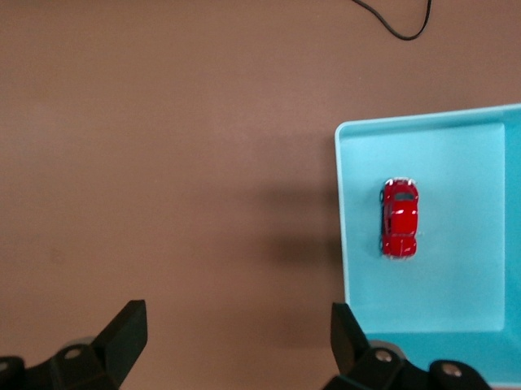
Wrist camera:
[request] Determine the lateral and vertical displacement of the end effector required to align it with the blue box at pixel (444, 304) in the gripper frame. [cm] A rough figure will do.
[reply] Move the gripper 27 centimeters right and 13 centimeters down.
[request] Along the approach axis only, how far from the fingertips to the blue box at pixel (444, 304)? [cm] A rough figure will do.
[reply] Looks like 27 centimeters.
